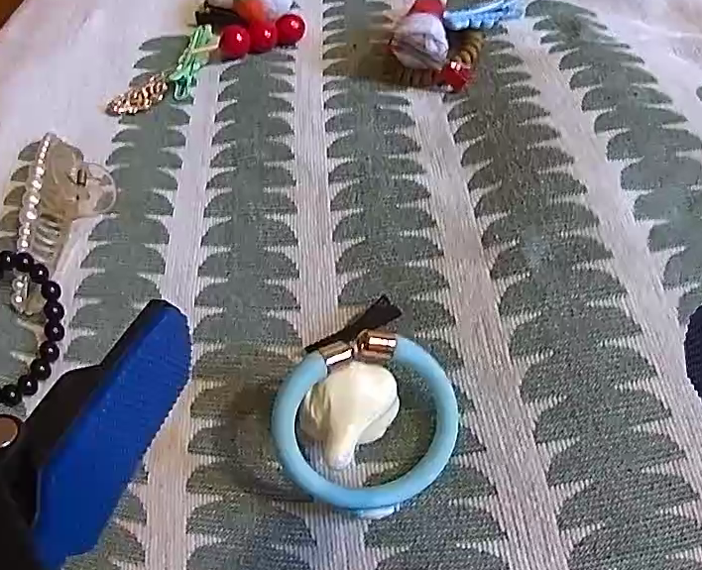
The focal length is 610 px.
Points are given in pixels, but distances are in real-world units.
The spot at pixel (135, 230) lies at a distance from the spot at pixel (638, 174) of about 235 millimeters.
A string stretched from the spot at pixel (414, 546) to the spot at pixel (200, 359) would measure 114 millimeters.
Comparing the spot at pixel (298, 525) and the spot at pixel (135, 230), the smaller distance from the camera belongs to the spot at pixel (298, 525).
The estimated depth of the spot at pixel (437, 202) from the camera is 265 millimeters.
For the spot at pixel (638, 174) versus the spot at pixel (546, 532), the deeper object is the spot at pixel (638, 174).
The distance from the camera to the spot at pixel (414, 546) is 194 millimeters.
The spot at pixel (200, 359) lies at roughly 252 millimeters from the camera.
